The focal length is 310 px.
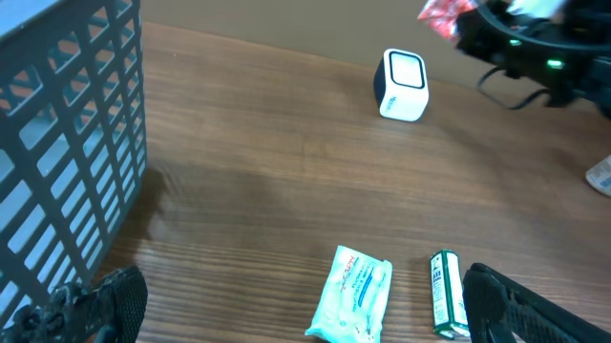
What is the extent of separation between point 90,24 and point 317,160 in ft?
1.127

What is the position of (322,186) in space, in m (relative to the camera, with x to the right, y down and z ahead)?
(0.022, 0.020, 0.457)

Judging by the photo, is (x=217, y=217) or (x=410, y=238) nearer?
(x=217, y=217)

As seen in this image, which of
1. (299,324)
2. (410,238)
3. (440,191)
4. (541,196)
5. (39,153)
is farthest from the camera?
(541,196)

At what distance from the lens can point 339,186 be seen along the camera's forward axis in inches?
18.29

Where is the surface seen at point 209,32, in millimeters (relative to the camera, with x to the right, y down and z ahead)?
(-213, -305, 671)

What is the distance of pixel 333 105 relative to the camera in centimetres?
59.6

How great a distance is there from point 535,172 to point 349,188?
0.408 m

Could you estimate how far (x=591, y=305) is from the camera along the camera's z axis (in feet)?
1.398

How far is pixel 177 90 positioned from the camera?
0.525 metres

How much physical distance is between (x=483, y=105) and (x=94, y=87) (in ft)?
2.561

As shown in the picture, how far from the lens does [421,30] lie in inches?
26.44

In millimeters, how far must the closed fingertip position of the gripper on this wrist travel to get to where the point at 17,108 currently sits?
155

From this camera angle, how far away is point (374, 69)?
2.388 feet

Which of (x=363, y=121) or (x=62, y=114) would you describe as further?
(x=363, y=121)

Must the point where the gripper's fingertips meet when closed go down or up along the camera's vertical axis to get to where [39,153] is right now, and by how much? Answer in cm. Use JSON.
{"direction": "up", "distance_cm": 4.4}

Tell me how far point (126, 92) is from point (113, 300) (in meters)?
0.227

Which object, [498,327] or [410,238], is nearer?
[498,327]

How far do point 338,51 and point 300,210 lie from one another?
1.452ft

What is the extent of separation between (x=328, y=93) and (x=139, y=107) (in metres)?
0.397

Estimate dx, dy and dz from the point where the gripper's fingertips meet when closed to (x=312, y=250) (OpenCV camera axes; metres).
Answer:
(0.008, 0.063, 0.290)

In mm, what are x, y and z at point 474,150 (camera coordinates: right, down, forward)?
(328, -44, 606)

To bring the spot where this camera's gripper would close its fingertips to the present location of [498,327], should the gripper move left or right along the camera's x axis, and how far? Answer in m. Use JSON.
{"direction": "right", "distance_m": 0.049}

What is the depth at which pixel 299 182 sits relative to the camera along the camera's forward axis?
453 millimetres

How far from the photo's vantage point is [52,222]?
199mm

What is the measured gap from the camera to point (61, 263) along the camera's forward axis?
0.733 feet

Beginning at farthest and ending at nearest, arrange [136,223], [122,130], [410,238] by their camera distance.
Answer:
[410,238], [136,223], [122,130]
